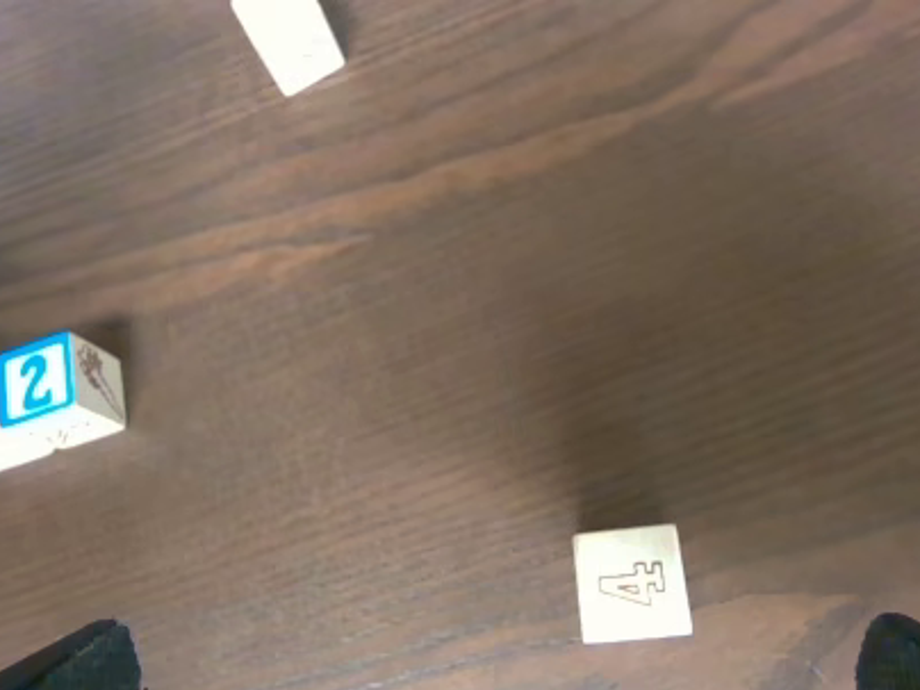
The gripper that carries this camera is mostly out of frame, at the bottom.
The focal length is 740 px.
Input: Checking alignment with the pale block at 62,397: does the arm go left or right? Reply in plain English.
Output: I'd say left.
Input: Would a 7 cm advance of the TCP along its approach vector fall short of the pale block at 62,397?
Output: Yes
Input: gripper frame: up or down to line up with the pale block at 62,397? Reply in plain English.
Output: Move the gripper down.
